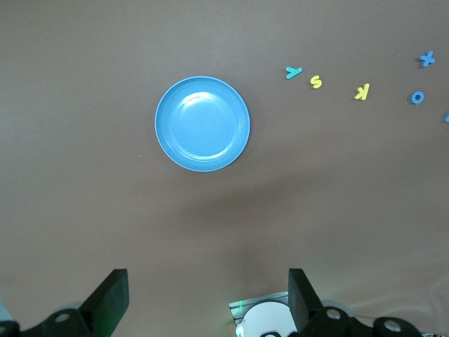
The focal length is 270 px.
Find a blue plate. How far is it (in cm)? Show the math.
Location: (201, 119)
Endpoints: (180, 80), (223, 166)
Span in pixels = √((223 - 180)² + (166 - 80)²) = 96 px
Real span ≈ 19.8 cm
Distance = focal length · real span / span in pixels = 270 · 19.8 / 96 = 55.7 cm
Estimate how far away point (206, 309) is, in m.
0.719
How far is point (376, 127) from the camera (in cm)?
58.9
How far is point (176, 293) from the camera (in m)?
0.705
